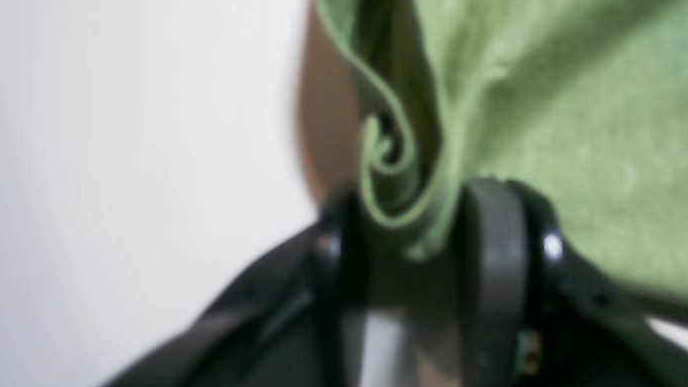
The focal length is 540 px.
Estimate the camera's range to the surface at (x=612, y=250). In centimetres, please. About 11.9 centimetres
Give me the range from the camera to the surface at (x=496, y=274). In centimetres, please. About 8.6 centimetres
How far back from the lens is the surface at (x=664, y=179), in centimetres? About 12.1 centimetres
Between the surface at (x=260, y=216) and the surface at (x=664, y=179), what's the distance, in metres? About 0.095 metres
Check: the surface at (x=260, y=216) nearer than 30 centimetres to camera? Yes
